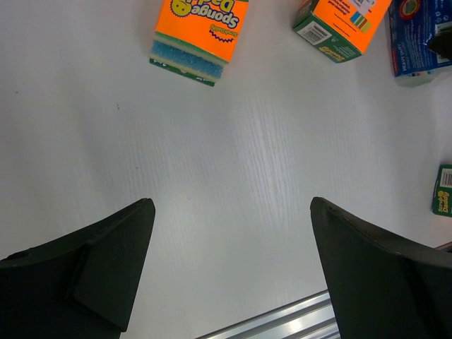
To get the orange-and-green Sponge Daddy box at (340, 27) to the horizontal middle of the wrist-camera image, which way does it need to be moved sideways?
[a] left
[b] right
a
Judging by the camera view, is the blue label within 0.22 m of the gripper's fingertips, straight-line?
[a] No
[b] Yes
a
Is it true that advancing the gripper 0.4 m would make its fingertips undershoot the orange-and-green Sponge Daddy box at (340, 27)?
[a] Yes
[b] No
b
